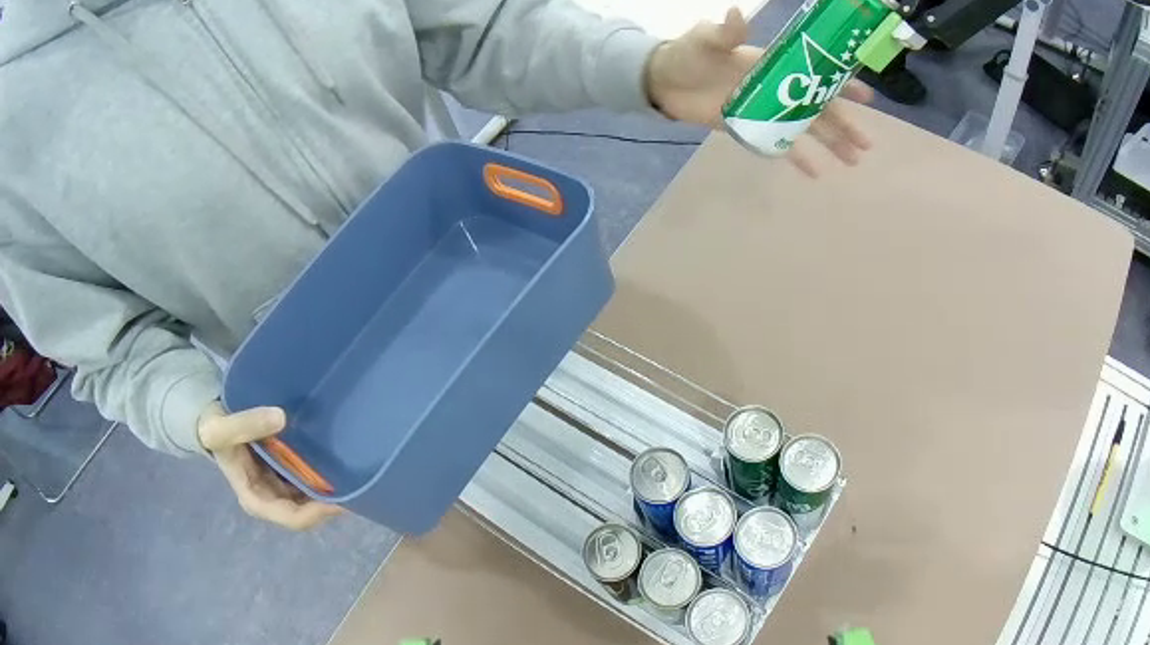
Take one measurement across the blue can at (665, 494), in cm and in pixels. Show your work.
Real size ≈ 4.1 cm
Edge pixels: (634, 494), (684, 494)
Size in pixels = 684 − 634 = 50 px
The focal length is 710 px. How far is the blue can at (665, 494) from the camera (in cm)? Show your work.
Depth = focal length × real size ÷ size in pixels = 710 × 4.1 ÷ 50 = 58.2 cm
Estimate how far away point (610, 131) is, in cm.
221.4
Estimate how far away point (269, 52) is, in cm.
49.1
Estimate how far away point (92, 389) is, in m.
0.567
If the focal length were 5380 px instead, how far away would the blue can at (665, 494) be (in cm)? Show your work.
Depth = focal length × real size ÷ size in pixels = 5380 × 4.1 ÷ 50 = 441.2 cm
